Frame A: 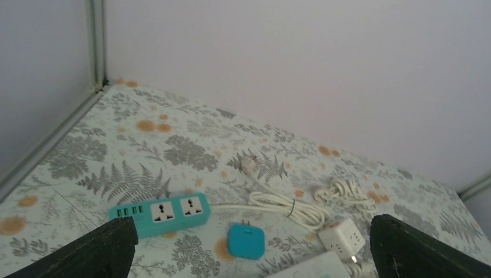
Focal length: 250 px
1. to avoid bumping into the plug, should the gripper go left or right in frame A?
Left
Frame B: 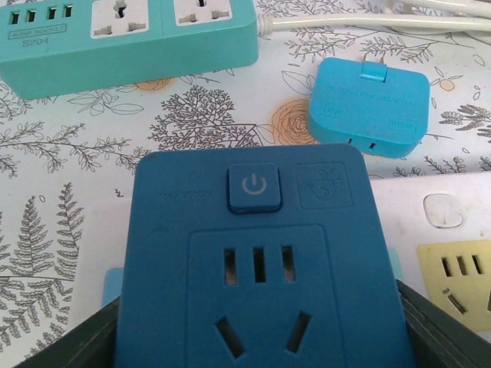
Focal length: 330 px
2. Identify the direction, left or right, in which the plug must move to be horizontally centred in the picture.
Left
